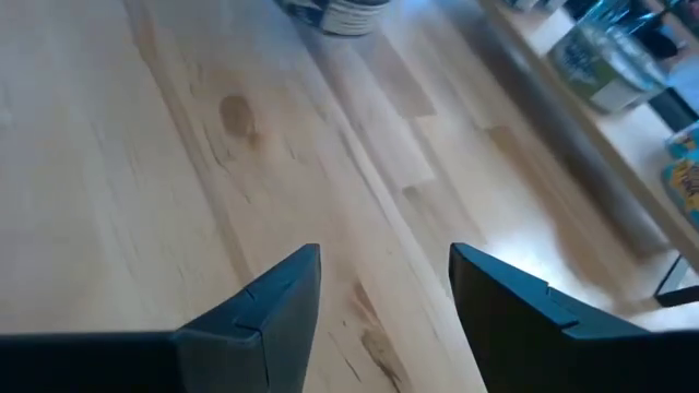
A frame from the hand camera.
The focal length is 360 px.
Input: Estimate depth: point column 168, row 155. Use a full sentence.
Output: Looking through the camera, point column 168, row 155 is about 0.149 m away.
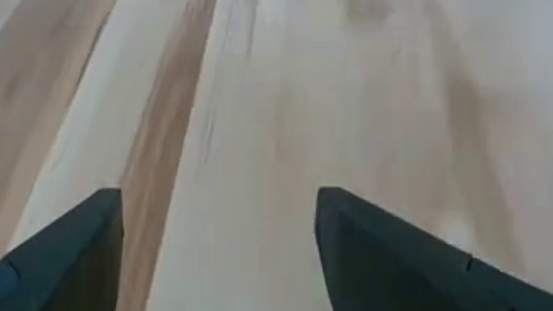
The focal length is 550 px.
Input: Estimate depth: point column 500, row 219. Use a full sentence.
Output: Looking through the camera, point column 500, row 219 is about 0.178 m away.
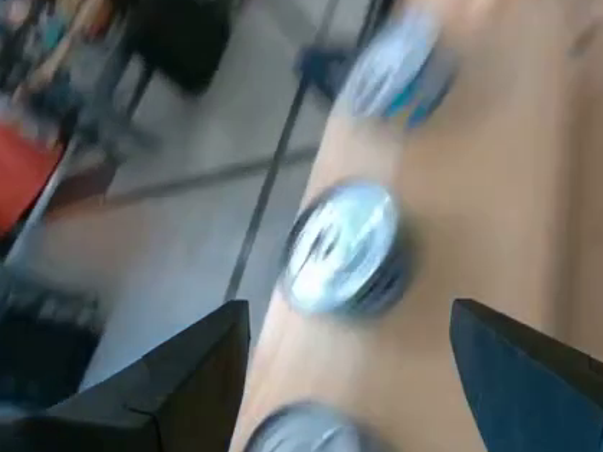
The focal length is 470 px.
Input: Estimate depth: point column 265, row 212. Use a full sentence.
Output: Looking through the camera, point column 265, row 212 is about 2.087 m away.
